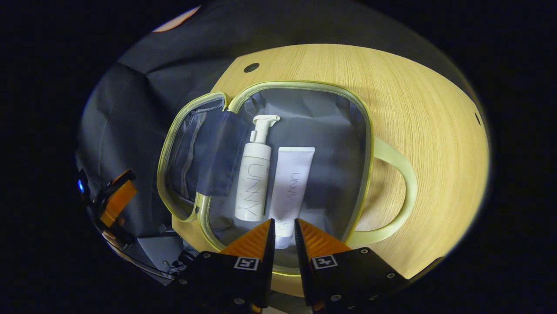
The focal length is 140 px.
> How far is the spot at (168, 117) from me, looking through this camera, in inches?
18.5 inches.
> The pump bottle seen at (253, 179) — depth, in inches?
7.7 inches.
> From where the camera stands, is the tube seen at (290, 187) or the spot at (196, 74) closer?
The tube seen at (290, 187).
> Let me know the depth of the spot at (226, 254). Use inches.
2.9 inches.
